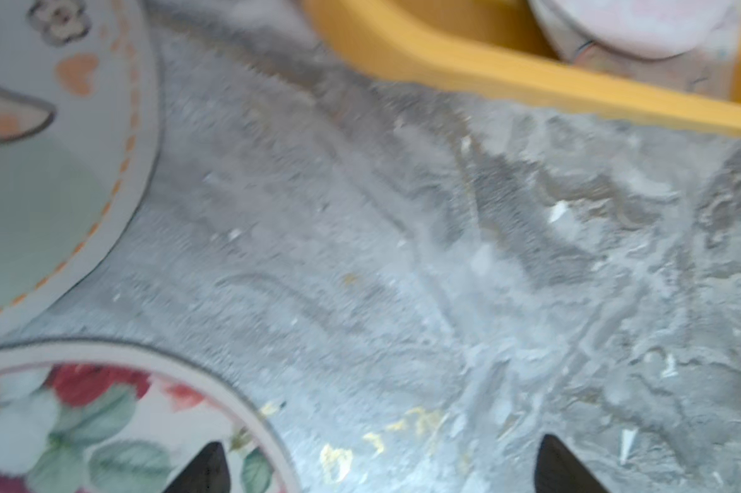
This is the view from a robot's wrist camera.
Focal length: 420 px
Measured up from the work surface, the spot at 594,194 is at 0.0 inches.
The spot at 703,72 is 0.7 inches above the work surface.
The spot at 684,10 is 0.9 inches above the work surface.
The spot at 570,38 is 1.0 inches above the work surface.
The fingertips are 3.5 inches off the work surface.
